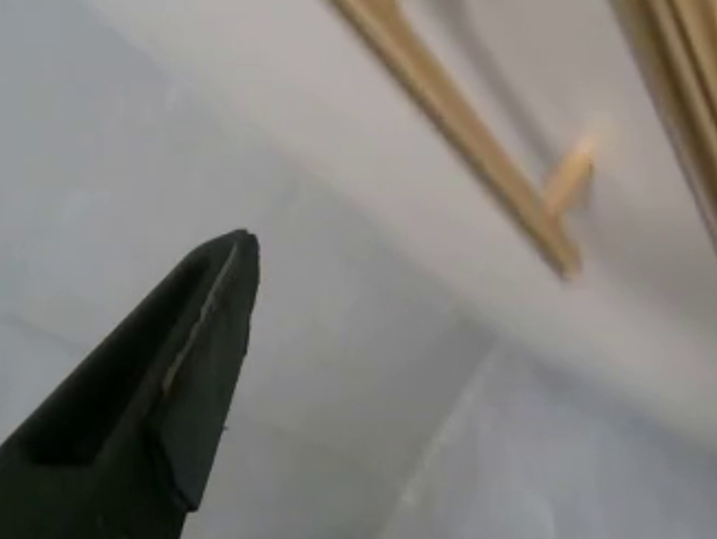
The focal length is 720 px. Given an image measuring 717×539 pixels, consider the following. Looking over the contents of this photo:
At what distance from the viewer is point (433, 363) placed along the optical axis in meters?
0.82

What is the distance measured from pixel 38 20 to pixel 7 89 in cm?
4.7

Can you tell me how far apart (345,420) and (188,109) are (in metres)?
0.37

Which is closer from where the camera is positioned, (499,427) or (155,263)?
(155,263)

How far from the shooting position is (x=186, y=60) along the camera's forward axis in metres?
0.51

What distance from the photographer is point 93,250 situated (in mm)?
563

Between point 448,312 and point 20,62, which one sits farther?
point 448,312

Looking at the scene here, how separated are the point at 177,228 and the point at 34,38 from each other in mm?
164

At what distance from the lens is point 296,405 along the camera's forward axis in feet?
2.40

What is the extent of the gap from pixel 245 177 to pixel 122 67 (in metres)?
0.12

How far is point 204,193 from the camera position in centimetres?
59.2

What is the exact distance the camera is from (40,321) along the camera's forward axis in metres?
0.56

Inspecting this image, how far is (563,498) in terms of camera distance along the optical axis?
758mm

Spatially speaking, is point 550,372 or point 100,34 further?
point 550,372

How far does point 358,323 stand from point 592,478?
0.988ft

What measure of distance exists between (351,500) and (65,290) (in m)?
0.42

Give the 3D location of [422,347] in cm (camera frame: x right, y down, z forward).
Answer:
(7.3, 8.7, 80.3)

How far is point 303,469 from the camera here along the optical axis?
0.77 metres

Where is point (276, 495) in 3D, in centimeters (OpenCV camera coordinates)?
(-8.0, 23.2, 76.3)

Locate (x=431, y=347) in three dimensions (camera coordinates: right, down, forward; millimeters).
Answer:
(84, 88, 809)

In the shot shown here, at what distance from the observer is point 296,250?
659 mm
